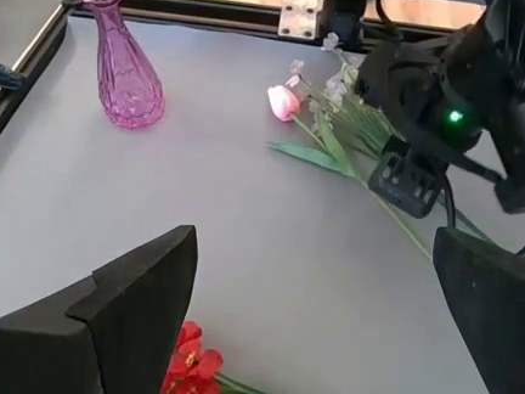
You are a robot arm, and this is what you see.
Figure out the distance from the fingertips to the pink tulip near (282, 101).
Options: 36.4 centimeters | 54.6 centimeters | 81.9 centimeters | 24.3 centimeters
36.4 centimeters
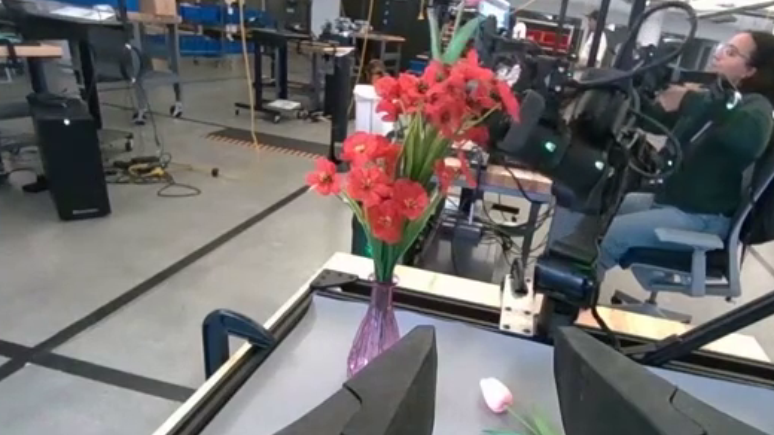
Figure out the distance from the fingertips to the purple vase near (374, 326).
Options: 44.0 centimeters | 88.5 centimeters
44.0 centimeters
